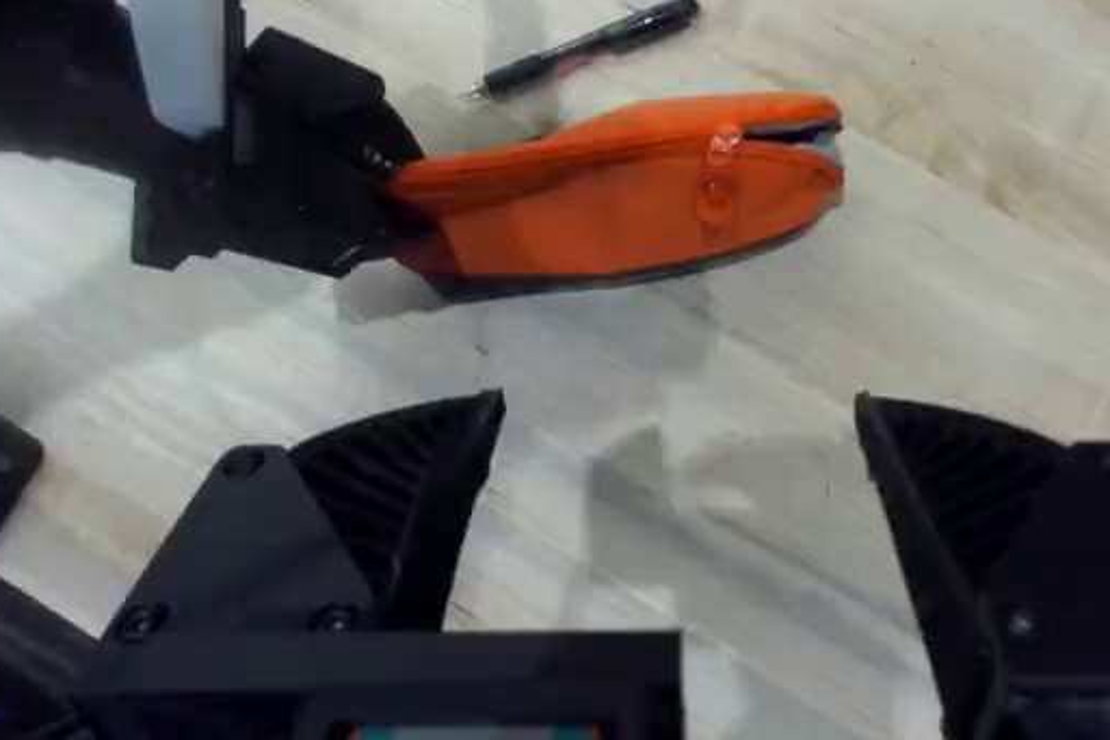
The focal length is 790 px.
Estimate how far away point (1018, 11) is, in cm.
44.8
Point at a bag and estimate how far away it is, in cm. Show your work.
Pixel: (617, 189)
Edge pixels: (430, 219), (839, 160)
Size in pixels = sqrt((839 - 430)^2 + (219 - 160)^2) = 413 px
Real size: about 19.4 cm
Depth = focal length * real size / size in pixels = 790 * 19.4 / 413 = 37.1 cm
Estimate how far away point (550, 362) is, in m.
0.436
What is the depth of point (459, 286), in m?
0.440
